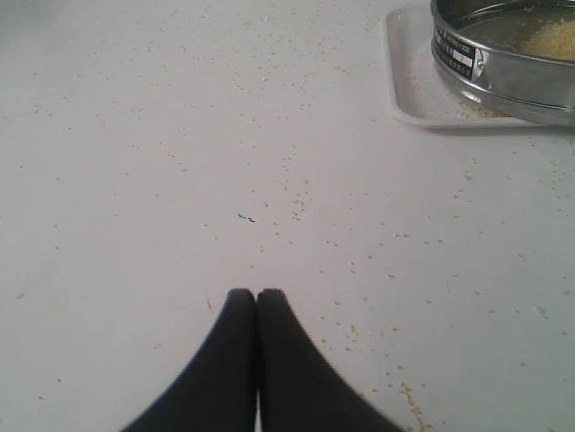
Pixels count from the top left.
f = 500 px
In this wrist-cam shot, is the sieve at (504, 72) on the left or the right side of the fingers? For the sieve at (504, 72), it's right.
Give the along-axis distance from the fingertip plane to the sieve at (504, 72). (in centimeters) About 24.8 cm.
